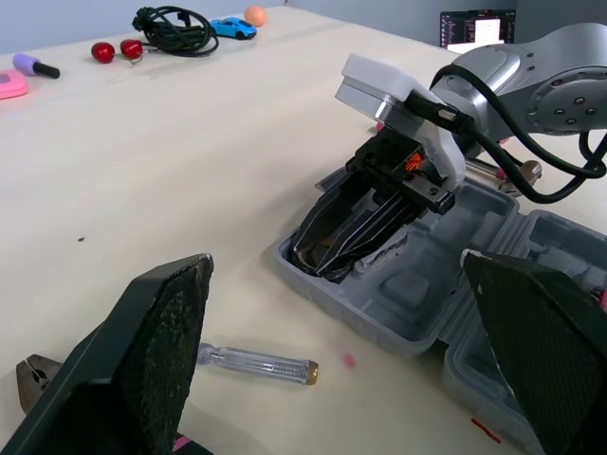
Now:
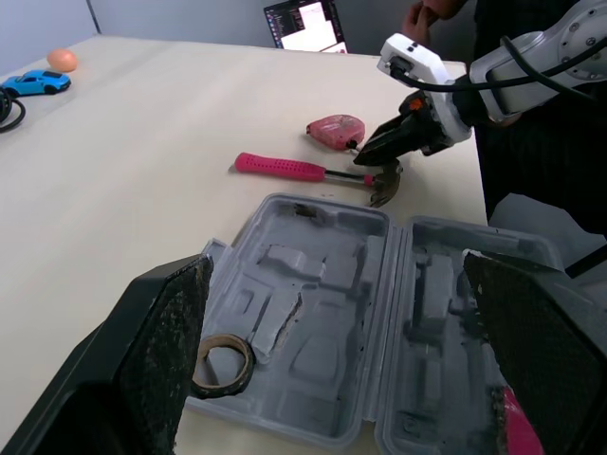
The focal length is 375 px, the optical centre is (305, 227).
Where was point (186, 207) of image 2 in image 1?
[324, 145]
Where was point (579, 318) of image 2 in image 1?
on the gripper
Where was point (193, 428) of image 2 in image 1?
[286, 296]
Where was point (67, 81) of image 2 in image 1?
[254, 32]
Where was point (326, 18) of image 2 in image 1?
[500, 37]
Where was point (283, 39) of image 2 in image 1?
[449, 45]
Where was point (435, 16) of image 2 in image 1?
out of view
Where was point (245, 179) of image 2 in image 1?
hidden
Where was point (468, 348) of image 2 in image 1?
hidden
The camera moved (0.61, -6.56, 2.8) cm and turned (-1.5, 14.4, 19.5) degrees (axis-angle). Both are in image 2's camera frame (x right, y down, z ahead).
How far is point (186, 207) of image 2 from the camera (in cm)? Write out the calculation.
In image 1: (324, 145)
Lens distortion: small
Corrected for the turn = (324, 145) rotated by (1.5, -14.4, -19.5) degrees = (199, 147)
Parallax in y = 147 − 207 = -60 px
Pixels from centre = 147 − 227 = -80 px
Depth = (focal length × move down − pixels from centre × move ahead) ÷ parallax = (375 × (-6.56) − (-80) × 2.8) ÷ (-60) = (-2460 − (-224)) ÷ (-60) = -2236 ÷ (-60) = 37.3 cm
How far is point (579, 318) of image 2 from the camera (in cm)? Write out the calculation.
In image 1: it moves with the camera, so can't triangulate
Depth ≈ 6.0 cm
